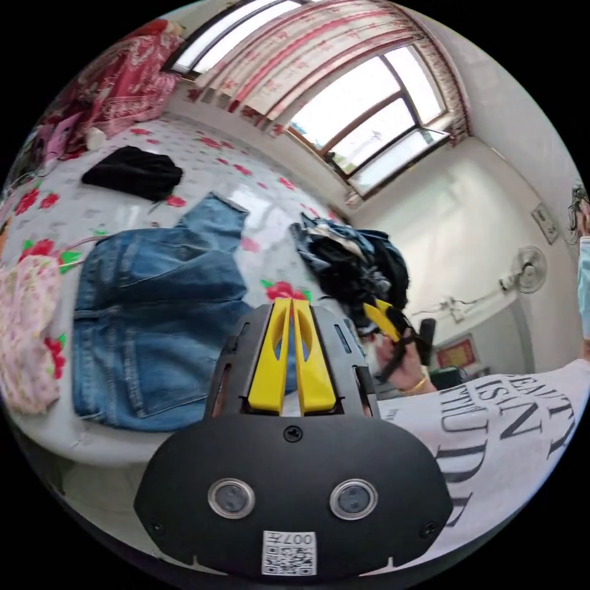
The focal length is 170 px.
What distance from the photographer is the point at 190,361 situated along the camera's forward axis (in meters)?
0.299

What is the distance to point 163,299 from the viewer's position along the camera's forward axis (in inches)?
11.97

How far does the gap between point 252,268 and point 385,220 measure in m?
2.366

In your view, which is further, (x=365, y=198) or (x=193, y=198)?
(x=365, y=198)

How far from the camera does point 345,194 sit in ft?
7.055

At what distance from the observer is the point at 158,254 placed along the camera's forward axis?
0.337 meters

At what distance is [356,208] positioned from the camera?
2.366 meters

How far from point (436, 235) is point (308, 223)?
175.4 cm

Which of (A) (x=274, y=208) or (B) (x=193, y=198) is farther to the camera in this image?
(A) (x=274, y=208)

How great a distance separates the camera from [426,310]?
5.942 ft

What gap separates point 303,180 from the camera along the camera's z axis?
1.872m

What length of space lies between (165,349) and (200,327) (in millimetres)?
94

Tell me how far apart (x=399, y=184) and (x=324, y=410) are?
3.017 metres

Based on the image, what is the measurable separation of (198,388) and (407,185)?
303.7 centimetres

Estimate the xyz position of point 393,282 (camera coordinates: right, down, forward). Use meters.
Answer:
(0.619, -0.115, 1.007)

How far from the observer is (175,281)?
0.309 m

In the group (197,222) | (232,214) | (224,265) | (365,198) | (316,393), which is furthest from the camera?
(365,198)

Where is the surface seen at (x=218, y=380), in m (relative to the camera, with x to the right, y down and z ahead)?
(-0.034, 0.035, 0.067)

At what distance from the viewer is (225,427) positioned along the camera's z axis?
4.6cm

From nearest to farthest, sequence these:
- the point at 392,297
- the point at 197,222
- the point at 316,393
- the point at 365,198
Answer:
the point at 316,393 → the point at 197,222 → the point at 392,297 → the point at 365,198

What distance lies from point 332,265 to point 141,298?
828 mm

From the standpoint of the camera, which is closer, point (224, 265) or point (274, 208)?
point (224, 265)

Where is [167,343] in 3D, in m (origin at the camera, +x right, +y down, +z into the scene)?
(-0.259, 0.086, 0.285)
